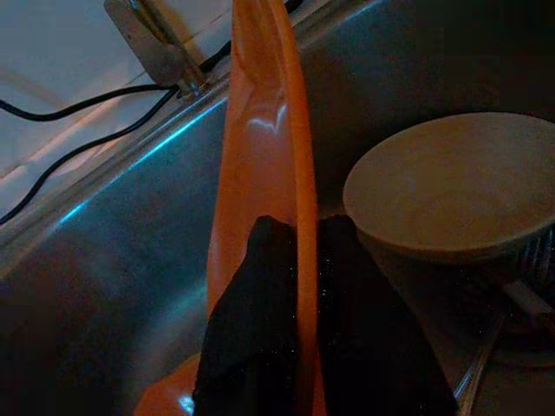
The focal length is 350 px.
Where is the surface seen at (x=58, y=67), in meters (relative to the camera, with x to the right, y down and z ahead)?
(-0.217, -0.132, 0.337)

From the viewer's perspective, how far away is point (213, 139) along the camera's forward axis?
1.024ft

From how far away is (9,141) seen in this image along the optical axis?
0.361m

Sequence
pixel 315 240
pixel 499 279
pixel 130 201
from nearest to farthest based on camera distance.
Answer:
pixel 315 240 → pixel 499 279 → pixel 130 201

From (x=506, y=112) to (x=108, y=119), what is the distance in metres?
0.386

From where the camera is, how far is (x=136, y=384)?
31.1 centimetres

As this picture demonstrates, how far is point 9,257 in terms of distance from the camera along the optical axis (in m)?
0.293

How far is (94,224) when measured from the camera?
31.4cm

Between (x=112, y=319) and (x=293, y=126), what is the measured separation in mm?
322

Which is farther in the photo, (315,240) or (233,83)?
(233,83)

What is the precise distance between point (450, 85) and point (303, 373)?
32.0 cm

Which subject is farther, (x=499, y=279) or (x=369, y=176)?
(x=369, y=176)

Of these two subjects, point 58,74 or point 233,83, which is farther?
point 58,74

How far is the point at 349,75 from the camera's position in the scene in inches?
12.24

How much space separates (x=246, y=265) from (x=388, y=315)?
3.0cm

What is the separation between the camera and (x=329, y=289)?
0.066 metres

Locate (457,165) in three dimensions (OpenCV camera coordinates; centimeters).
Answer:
(16.8, -3.4, 31.8)

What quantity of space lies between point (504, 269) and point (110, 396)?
0.355m

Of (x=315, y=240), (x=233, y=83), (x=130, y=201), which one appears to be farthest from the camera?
(x=130, y=201)

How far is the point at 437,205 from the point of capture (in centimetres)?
31.4

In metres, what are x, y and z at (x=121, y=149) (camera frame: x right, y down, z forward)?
(-0.151, -0.050, 0.330)

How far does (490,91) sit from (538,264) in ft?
0.491

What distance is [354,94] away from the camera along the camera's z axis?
12.69 inches
